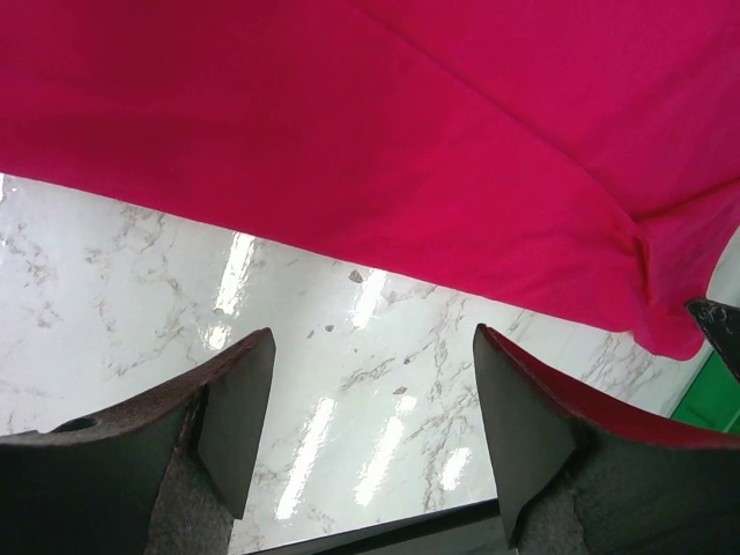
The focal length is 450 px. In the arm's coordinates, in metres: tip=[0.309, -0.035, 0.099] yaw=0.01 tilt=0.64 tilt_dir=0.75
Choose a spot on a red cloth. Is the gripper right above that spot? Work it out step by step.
Red cloth: pixel (533, 155)
Going straight down, the gripper lands at: (285, 247)
Offset right in the image ≈ 0.156 m
Offset up in the image ≈ 0.028 m
Image right, in the arm's axes = (cos(yaw), sin(yaw)) = (cos(0.01), sin(0.01)) = (1.000, 0.010)
Image up, in the arm's axes = (-sin(yaw), cos(yaw)) = (-0.010, 1.000)
Move = offset right × image right + offset up × image up = 0.156 × (1.000, 0.010) + 0.028 × (-0.010, 1.000) = (0.156, 0.030) m
New position = tip + move = (0.309, -0.035) + (0.156, 0.030) = (0.465, -0.005) m
Length of the move = √(0.156² + 0.030²) = 0.159 m
Lined up (within 0.02 m)? 0.159 ≥ 0.02, so no
